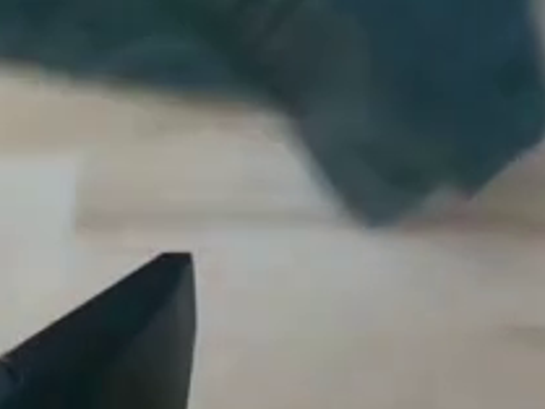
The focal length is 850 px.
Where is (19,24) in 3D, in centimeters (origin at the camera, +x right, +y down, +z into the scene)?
(-6.8, -4.9, 22.7)

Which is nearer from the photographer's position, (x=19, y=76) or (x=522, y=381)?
(x=522, y=381)

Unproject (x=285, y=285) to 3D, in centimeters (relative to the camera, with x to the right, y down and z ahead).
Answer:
(0.4, 2.0, 21.9)

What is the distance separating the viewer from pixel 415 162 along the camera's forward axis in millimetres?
179

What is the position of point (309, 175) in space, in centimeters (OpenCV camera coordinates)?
(1.0, -0.8, 22.2)

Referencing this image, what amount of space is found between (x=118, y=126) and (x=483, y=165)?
0.106 m

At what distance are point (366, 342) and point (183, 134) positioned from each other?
7.3 centimetres

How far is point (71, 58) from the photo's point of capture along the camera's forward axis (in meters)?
0.230

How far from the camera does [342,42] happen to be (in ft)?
0.550

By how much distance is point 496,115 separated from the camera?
0.164m

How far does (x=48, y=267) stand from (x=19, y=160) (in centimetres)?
3.1

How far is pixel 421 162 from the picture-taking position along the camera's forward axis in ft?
0.583

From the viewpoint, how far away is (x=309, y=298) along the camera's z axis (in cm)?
21.8

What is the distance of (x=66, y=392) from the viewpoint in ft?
0.232

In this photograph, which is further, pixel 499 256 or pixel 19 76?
pixel 19 76

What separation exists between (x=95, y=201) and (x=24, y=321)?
3.6 centimetres

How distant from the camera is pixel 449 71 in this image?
16.2 centimetres

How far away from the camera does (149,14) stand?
21.6cm

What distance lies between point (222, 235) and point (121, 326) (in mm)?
139

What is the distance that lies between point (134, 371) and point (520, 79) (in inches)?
4.30
